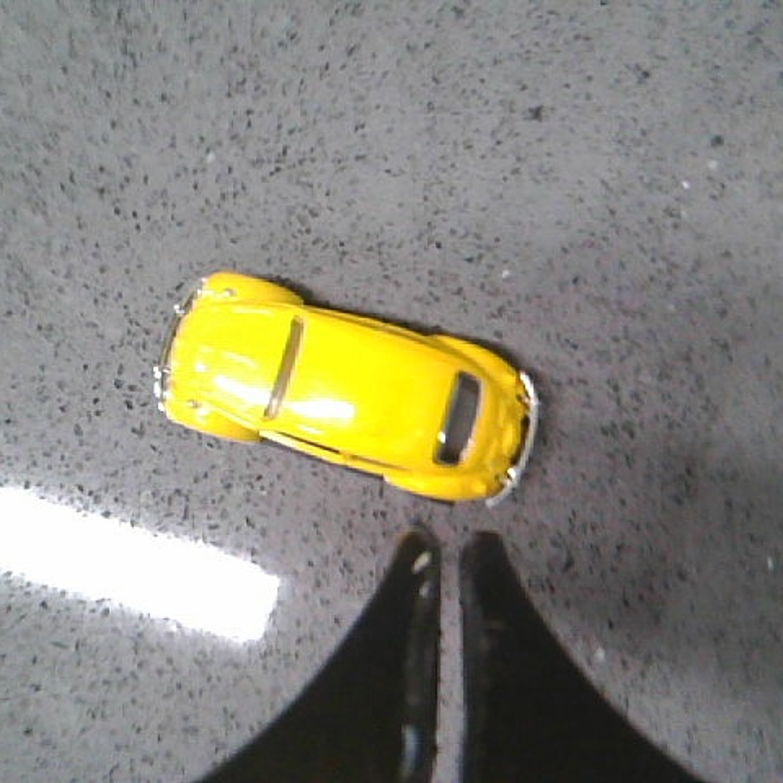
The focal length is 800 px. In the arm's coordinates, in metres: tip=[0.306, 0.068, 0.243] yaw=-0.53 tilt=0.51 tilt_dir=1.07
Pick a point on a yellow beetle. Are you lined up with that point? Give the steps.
Yellow beetle: at (424, 411)
Spot straight below the gripper: (452, 539)
Gap right in the image ≈ -0.006 m
Gap up in the image ≈ 0.036 m
Image right, in the arm's axes = (cos(yaw), sin(yaw)) = (cos(-0.53), sin(-0.53)) = (0.863, -0.506)
Image up, in the arm's axes = (-sin(yaw), cos(yaw)) = (0.506, 0.863)
Move = gap right * image right + gap up * image up = -0.006 * (0.863, -0.506) + 0.036 * (0.506, 0.863) = (0.013, 0.034) m
Target = tip + move = (0.306, 0.068) + (0.013, 0.034) = (0.319, 0.102) m
Length of the move = sqrt(0.013^2 + 0.034^2) = 0.036 m
Lined up (within 0.02 m)? 0.036 >= 0.02, so no
